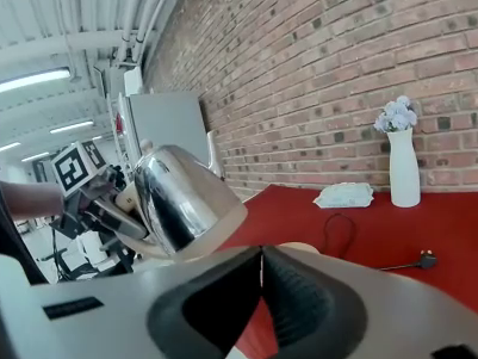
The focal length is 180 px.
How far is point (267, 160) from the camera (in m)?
1.043
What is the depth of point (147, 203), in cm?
24.6
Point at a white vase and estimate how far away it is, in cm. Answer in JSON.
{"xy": [403, 168], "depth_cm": 46.3}
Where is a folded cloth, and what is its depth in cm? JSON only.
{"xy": [343, 196], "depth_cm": 59.6}
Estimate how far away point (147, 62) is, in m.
2.533
